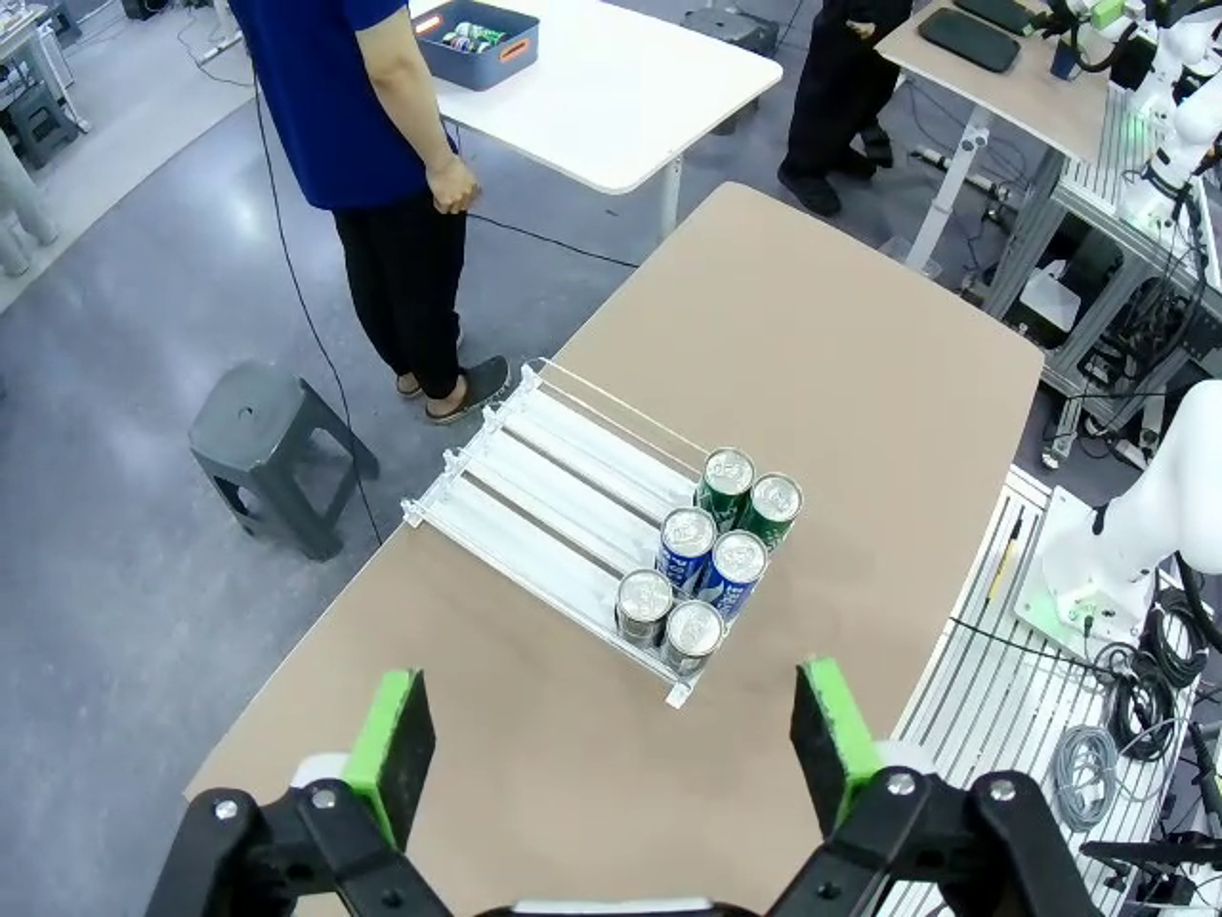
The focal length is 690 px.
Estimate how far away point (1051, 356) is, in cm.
181.5
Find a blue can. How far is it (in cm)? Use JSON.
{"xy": [690, 530], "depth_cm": 63.2}
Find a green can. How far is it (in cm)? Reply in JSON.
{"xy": [774, 505], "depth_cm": 64.5}
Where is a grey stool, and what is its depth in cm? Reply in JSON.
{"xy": [260, 415], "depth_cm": 138.5}
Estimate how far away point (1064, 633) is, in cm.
83.9
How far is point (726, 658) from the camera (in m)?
0.717
